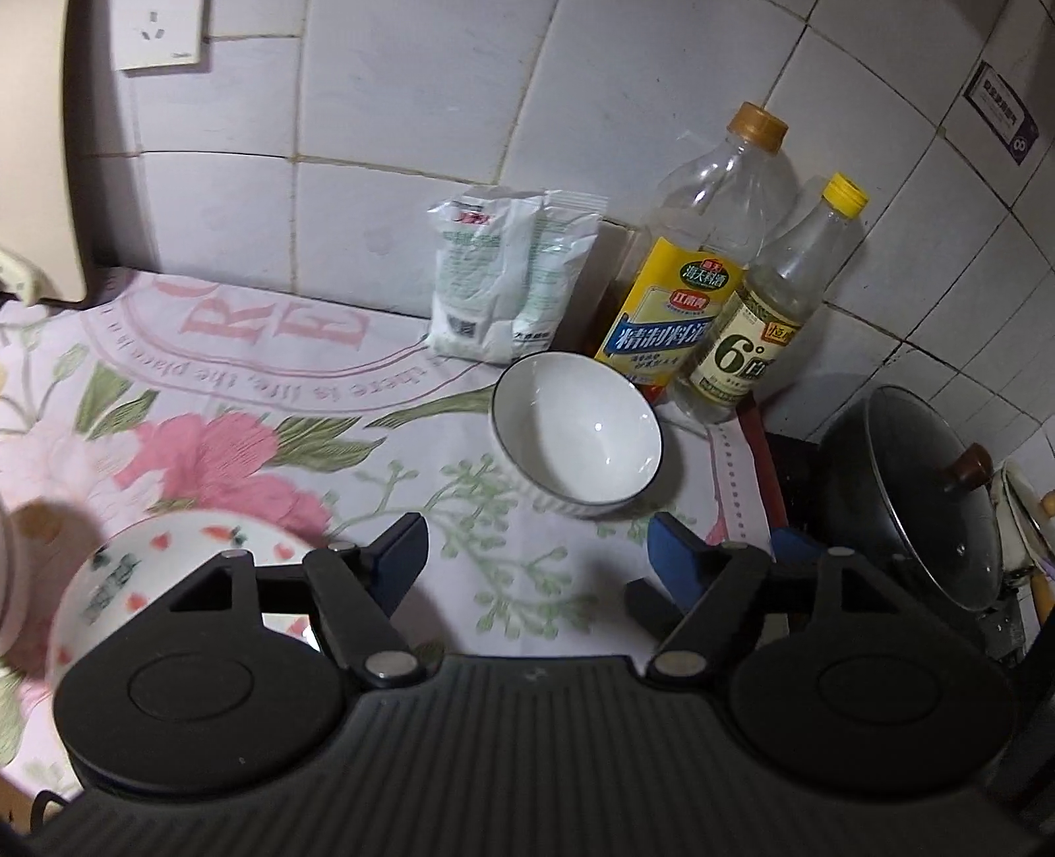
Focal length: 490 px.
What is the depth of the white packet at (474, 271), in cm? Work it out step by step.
Real span: about 6.5 cm
Endpoints: (436, 265), (527, 280)
Span in pixels = sqrt((527 - 436)^2 + (280 - 265)^2) = 92 px
Distance = focal length * real span / span in pixels = 490 * 6.5 / 92 = 34.6 cm
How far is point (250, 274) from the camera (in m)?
0.37
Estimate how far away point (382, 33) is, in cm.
22.7
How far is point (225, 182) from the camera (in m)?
0.30
